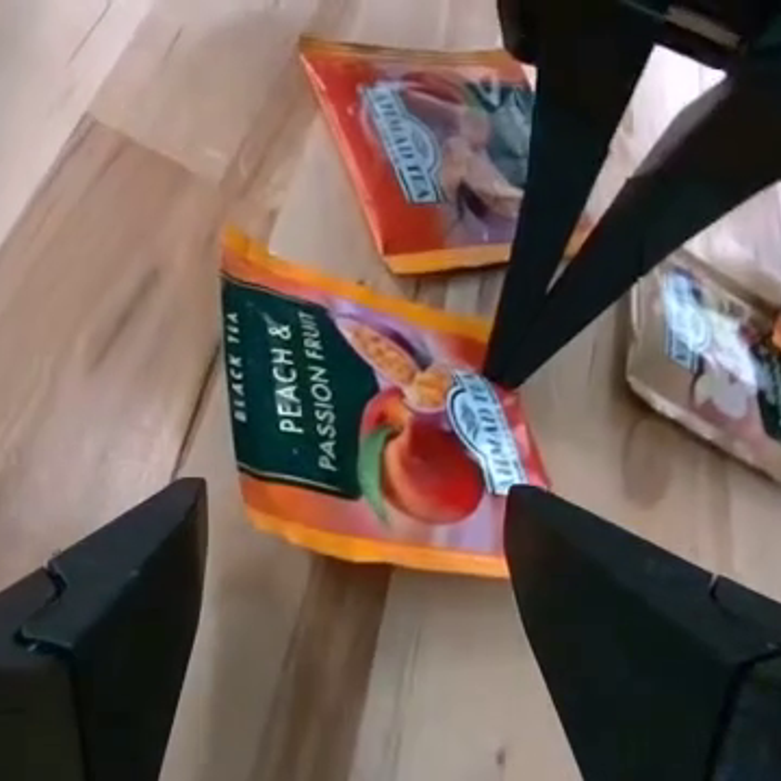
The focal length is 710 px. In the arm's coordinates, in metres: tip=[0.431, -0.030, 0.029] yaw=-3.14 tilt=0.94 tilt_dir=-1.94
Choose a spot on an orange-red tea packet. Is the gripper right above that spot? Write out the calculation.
Orange-red tea packet: pixel (382, 443)
Spot straight below the gripper: (325, 546)
Error right in the image ~ 0.011 m
Error up in the image ~ 0.021 m
Image right, in the arm's axes = (cos(yaw), sin(yaw)) = (cos(-3.14), sin(-3.14)) = (-1.000, -0.002)
Image up, in the arm's axes = (-sin(yaw), cos(yaw)) = (0.002, -1.000)
Move = error right * image right + error up * image up = 0.011 * (-1.000, -0.002) + 0.021 * (0.002, -1.000) = (-0.011, -0.021) m
Goal = tip + move = (0.431, -0.030) + (-0.011, -0.021) = (0.420, -0.051) m
Distance to move = sqrt((-0.011)**2 + (-0.021)**2) = 0.024 m
Lined up (within 0.02 m)? 0.024 >= 0.02, so no
